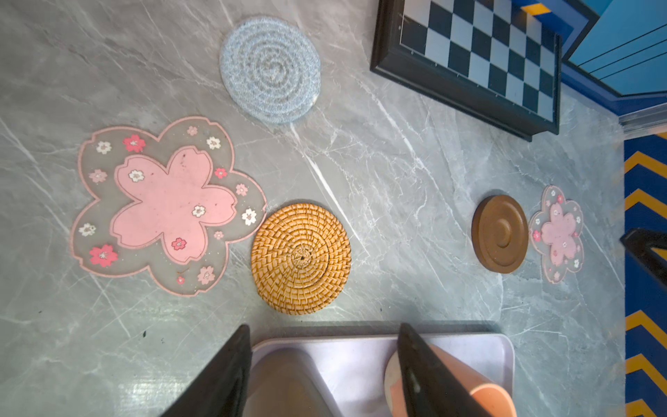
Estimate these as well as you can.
Guess how far point (518, 296) is from the lens. (Unit: inches)
14.5

What is the distance between the camera and point (152, 17)? (Unit: inches)
8.5

distance camera point (182, 148)
(Unit: inches)
8.5

Does point (406, 225) lie beyond 5.7 inches of the camera?
Yes

Depth-wise, point (417, 62) or point (153, 215): which comes first?
point (153, 215)

How much distance separates the camera from point (438, 298)? (Unit: inches)
12.3

